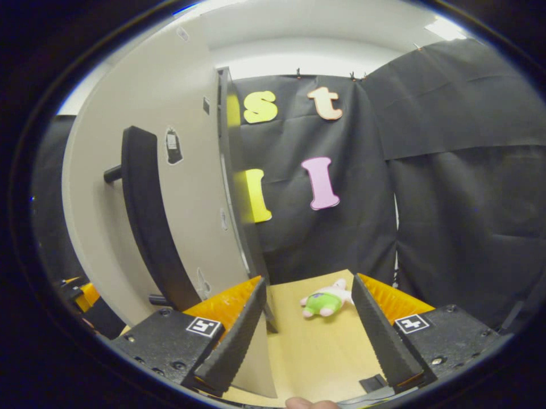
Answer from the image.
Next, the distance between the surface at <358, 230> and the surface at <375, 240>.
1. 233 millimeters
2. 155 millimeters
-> 2
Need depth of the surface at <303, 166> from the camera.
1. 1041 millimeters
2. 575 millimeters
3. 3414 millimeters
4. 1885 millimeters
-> 1
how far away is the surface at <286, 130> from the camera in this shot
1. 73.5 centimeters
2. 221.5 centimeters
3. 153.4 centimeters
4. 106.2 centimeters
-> 4
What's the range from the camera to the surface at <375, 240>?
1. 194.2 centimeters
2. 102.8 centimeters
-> 2
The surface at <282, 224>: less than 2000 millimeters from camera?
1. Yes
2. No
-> 1
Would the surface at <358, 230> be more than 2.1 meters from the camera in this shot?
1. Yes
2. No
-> 2
